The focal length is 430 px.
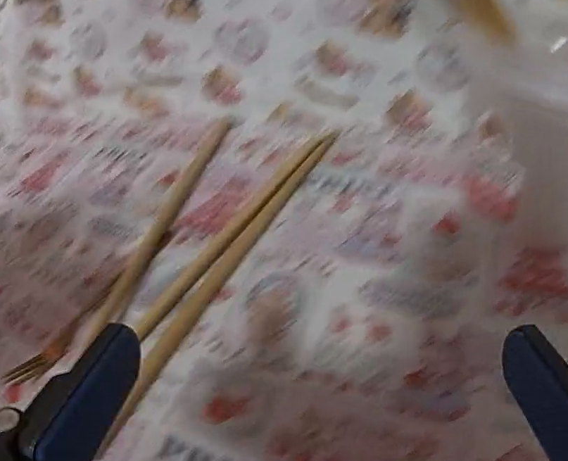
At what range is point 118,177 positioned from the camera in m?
0.29

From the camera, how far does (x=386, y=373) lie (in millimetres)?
162

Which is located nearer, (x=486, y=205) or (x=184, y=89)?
(x=486, y=205)

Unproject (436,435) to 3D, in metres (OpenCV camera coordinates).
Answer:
(0.054, 0.077, 0.140)

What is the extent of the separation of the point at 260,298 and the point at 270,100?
152 millimetres

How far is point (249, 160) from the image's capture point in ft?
0.90

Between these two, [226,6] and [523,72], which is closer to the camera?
[523,72]

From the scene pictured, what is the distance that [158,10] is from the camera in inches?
10.15

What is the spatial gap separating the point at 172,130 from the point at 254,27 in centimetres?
10.8

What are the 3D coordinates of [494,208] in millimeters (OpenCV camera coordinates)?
(100, -9, 188)

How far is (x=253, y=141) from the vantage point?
28.8 centimetres

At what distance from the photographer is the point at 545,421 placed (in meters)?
0.07

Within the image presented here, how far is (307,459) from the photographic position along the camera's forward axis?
14.3 cm

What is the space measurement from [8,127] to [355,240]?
40.6 centimetres

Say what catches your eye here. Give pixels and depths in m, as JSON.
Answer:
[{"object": "fork", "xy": [37, 362], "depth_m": 0.188}, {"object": "cup", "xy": [558, 143], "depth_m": 0.140}, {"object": "loose chopsticks", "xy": [231, 257], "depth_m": 0.214}]

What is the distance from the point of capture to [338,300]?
19.1cm

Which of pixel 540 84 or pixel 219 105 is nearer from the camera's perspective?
pixel 540 84

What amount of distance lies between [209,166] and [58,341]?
0.478 feet
